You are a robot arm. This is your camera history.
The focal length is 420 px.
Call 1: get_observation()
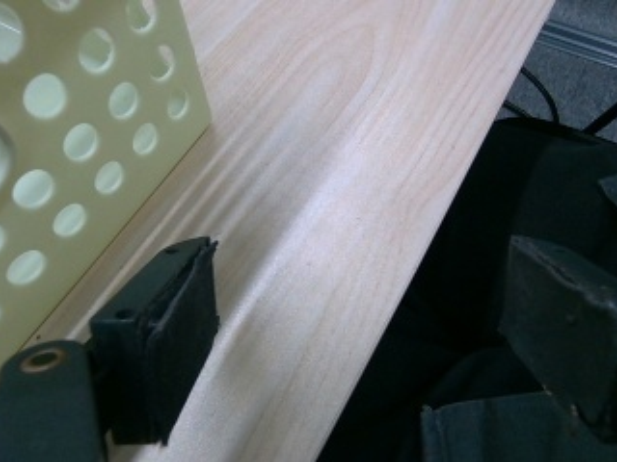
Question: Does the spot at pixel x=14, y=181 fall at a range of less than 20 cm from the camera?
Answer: Yes.

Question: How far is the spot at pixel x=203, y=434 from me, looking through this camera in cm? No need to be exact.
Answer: Depth: 11 cm.

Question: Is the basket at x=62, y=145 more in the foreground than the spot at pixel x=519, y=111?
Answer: Yes.

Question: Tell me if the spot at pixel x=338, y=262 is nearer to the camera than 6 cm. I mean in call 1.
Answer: No.

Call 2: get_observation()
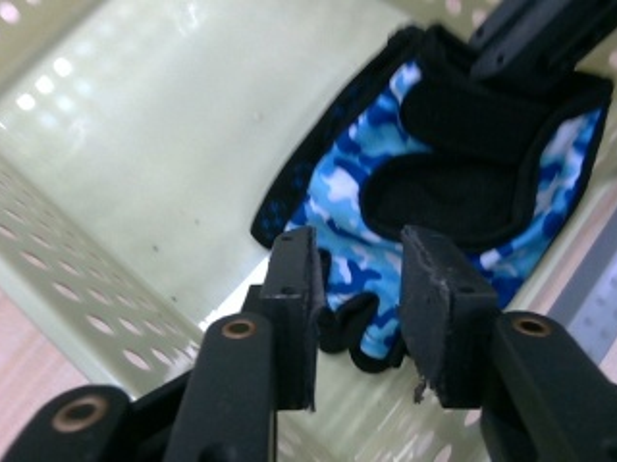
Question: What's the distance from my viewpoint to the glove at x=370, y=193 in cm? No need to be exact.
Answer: Close to 15 cm.

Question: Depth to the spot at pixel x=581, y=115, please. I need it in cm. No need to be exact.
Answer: That's 12 cm.

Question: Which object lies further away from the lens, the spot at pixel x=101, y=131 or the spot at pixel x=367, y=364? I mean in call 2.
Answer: The spot at pixel x=101, y=131 is deeper.

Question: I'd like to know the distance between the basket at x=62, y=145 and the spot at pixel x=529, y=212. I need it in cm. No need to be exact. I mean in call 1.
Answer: About 24 cm, straight-line.

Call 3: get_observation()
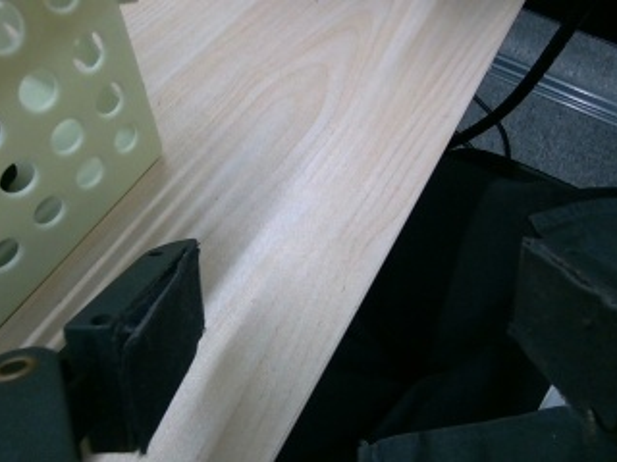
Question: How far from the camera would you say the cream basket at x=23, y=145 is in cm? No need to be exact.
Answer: It's 10 cm away.

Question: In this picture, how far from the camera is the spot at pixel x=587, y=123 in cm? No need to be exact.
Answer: The camera is 108 cm from the spot at pixel x=587, y=123.

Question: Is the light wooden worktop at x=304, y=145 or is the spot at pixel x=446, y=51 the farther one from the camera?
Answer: The spot at pixel x=446, y=51 is the farther one.

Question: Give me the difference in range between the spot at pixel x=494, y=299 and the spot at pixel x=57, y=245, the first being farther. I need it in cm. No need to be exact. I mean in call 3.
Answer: My estimate is 12 cm.

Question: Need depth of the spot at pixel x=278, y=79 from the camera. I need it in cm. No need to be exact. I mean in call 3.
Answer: Maybe 17 cm.

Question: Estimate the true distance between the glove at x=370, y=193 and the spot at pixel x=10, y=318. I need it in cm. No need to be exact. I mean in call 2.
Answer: Roughly 17 cm.

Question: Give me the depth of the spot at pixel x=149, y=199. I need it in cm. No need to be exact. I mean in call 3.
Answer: About 14 cm from the camera.

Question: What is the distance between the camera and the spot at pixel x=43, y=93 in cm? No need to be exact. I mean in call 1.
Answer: 9 cm from the camera.

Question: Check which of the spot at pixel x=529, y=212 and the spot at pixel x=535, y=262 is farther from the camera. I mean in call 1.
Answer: My answer is the spot at pixel x=529, y=212.

